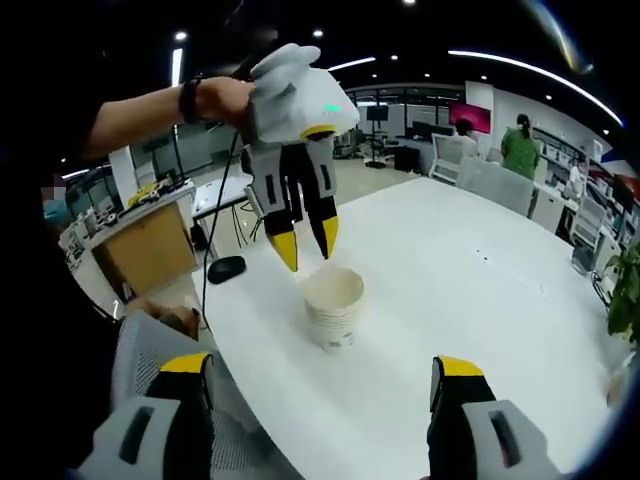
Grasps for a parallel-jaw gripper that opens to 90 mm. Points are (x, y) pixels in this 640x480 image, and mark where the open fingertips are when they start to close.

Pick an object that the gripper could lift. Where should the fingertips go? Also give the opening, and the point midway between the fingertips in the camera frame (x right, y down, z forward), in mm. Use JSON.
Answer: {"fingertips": [[300, 306], [367, 302]], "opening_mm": 90, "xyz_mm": [18, 66, 271]}

